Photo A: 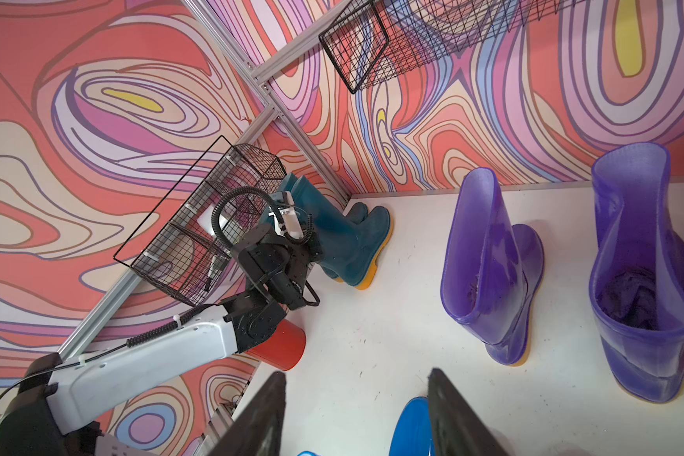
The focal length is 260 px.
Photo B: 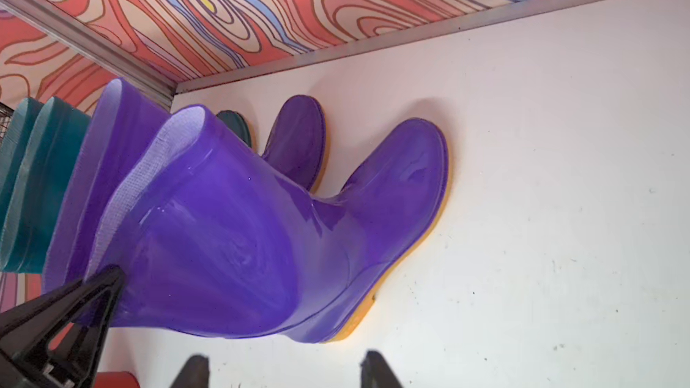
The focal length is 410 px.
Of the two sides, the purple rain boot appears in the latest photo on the left.
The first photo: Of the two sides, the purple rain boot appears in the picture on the right.
